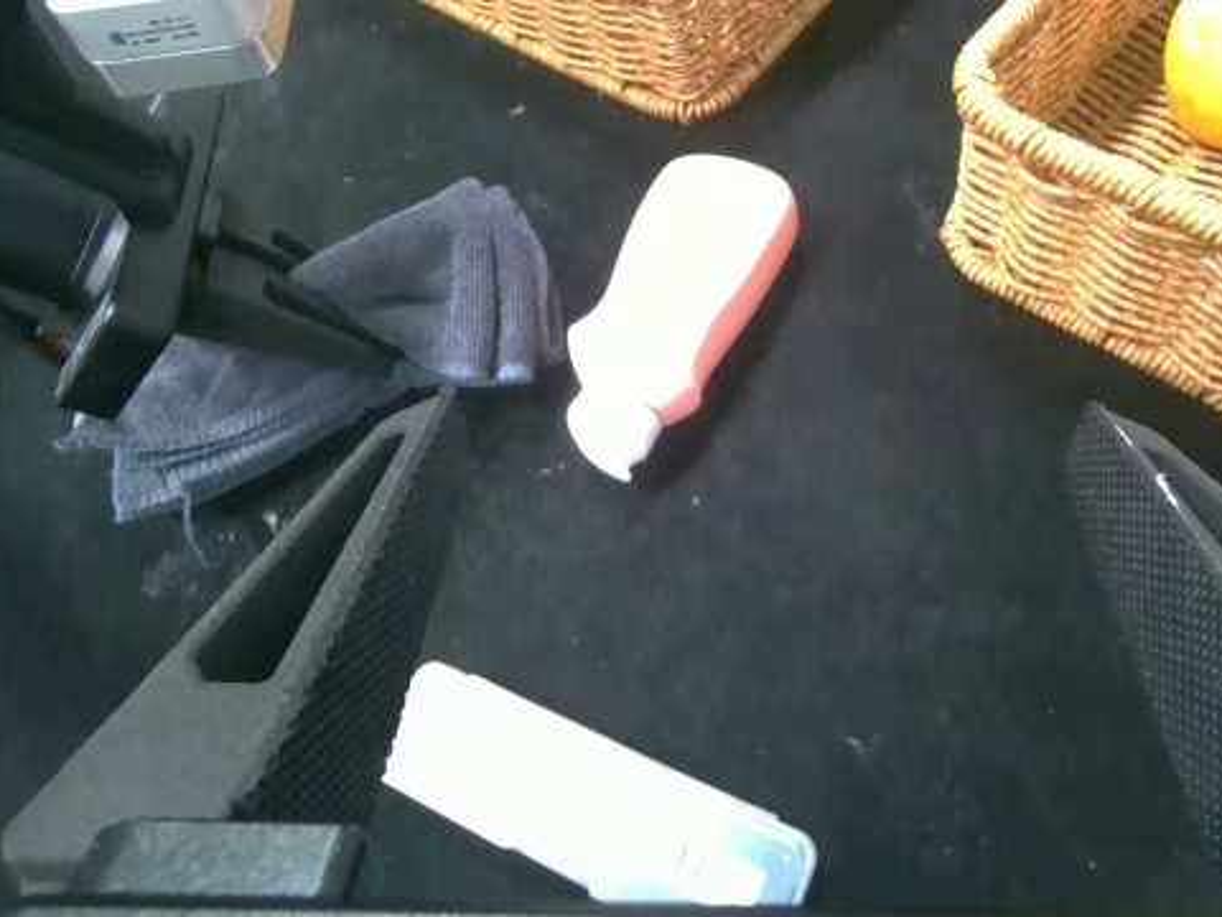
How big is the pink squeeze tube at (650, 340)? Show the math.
True size ~ 11.4 cm
Edges: (585, 454), (751, 165)
Size in the image = sqrt((751 - 585)**2 + (454 - 165)**2) = 333 px
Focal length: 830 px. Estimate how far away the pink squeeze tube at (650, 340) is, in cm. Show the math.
Depth = focal length * true size / size in the image = 830 * 11.4 / 333 = 28.4 cm
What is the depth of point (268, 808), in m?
0.073
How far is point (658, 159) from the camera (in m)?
0.330
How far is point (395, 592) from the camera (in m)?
0.101
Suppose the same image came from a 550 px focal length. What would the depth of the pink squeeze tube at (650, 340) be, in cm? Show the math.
Depth = focal length * true size / size in the image = 550 * 11.4 / 333 = 18.8 cm
